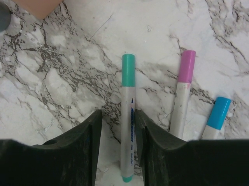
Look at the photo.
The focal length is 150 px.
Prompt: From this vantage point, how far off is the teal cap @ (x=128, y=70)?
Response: That's 14.2 centimeters.

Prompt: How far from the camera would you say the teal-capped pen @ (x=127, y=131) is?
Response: Looks like 14.8 centimeters.

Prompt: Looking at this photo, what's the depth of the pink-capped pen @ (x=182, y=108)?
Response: Approximately 14.2 centimeters.

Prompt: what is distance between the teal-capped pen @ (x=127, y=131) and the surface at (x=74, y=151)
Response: Approximately 8.7 centimeters.

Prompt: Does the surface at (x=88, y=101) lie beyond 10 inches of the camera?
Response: No

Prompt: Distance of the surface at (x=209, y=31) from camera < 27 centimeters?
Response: Yes

